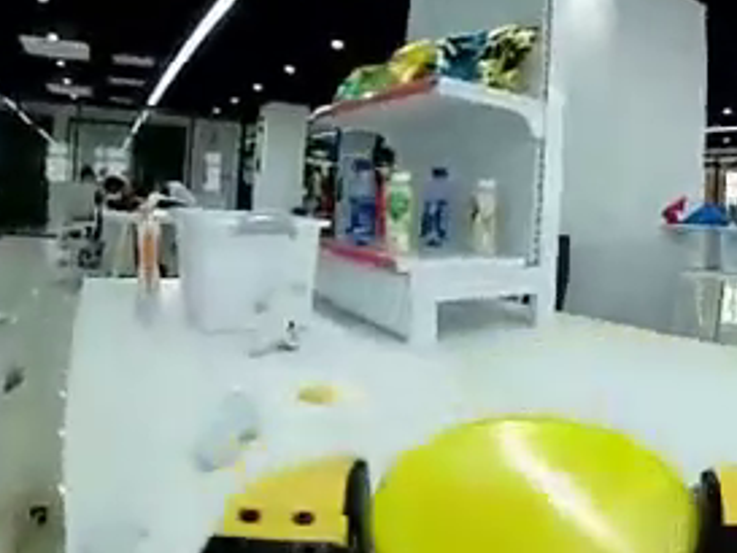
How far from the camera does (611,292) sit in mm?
2806

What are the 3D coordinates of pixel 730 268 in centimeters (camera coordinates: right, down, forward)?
(168.8, 0.2, 230.4)

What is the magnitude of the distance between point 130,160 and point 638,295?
6.285 metres

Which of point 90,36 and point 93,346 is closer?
point 93,346

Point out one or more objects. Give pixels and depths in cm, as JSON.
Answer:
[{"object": "yellow lid", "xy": [530, 532], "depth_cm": 8.8}]

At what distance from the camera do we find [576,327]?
1307mm

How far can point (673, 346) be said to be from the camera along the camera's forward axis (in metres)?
1.075

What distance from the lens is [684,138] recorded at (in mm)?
3073

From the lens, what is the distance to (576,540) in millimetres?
84

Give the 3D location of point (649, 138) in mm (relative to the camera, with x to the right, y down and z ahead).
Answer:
(1588, -779, 2896)

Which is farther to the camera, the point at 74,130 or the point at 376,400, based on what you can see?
the point at 74,130

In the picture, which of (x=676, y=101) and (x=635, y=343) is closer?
(x=635, y=343)

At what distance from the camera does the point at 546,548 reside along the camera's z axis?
8.4 cm

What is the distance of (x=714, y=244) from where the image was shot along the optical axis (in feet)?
7.778

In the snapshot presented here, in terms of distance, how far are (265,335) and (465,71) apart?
0.709m

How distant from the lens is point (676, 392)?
2.577 ft

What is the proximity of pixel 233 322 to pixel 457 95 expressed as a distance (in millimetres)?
650

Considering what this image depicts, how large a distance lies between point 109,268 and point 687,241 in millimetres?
4954
